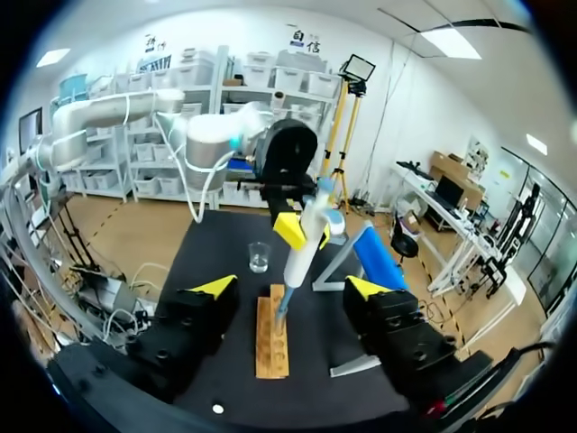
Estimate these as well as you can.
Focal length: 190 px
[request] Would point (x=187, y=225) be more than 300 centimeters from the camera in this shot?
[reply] No
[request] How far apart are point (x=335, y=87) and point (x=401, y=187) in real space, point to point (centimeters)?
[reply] 188.2 centimeters
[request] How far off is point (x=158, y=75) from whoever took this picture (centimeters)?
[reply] 122.0 centimeters
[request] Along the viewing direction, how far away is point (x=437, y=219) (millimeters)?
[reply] 2522 millimeters
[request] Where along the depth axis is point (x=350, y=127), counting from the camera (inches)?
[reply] 73.3 inches
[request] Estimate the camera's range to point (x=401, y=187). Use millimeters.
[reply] 2626 millimeters
